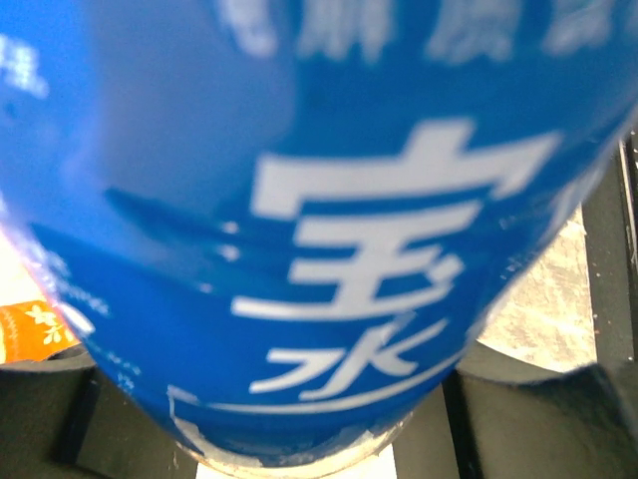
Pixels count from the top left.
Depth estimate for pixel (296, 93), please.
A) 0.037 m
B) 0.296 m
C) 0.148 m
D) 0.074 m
A)
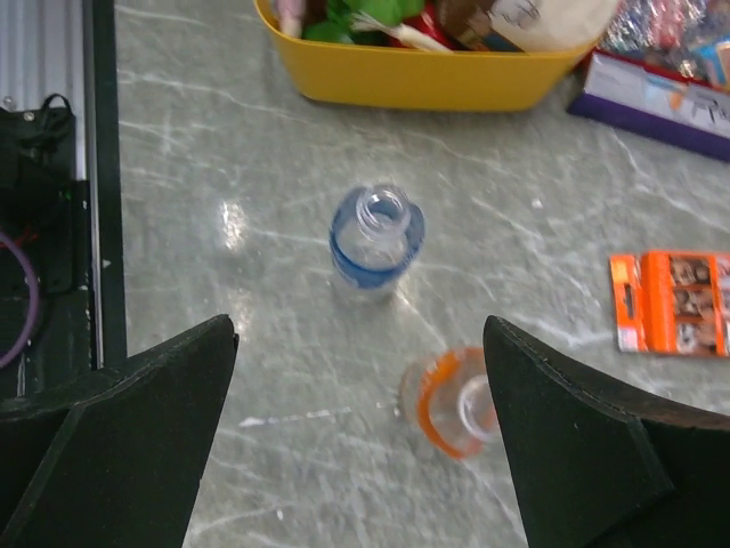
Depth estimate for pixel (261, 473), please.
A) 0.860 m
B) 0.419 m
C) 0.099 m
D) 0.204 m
B)
